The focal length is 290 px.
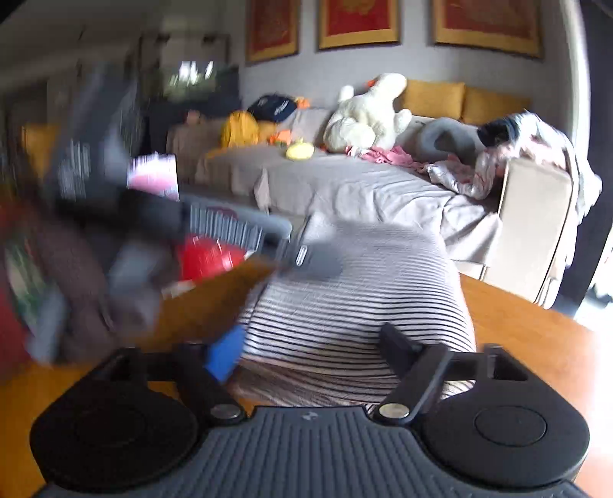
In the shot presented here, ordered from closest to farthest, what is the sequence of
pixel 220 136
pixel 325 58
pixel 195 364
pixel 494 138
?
pixel 195 364 → pixel 494 138 → pixel 325 58 → pixel 220 136

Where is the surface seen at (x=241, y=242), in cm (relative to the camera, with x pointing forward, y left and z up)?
(13.0, 3.2, 0.8)

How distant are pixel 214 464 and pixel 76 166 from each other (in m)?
0.14

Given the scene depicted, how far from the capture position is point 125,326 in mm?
145

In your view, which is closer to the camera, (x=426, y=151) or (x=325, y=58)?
(x=426, y=151)

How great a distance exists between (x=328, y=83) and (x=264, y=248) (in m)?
2.15

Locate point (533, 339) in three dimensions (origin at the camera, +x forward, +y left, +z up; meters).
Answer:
(0.219, -0.230, -0.082)

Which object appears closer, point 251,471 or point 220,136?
point 251,471

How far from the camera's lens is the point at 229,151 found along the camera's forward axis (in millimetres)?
1661

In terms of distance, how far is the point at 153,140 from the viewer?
6.479ft

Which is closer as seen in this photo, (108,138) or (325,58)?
(108,138)

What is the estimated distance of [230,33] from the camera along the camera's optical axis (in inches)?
86.96

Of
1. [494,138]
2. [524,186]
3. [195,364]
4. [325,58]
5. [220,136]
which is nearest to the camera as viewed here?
[195,364]

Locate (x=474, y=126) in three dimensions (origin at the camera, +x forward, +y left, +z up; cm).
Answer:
(117.6, -84.0, 68.4)

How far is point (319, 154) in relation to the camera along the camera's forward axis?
1549mm

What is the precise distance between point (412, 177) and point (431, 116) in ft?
2.04

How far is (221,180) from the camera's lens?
5.415 feet

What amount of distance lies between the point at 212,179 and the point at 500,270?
1.65 m

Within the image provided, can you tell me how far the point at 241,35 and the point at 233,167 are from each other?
1.82 m

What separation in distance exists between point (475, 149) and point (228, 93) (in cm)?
231.0

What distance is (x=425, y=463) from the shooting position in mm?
39

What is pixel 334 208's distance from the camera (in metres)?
1.17

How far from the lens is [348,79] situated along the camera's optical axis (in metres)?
1.71
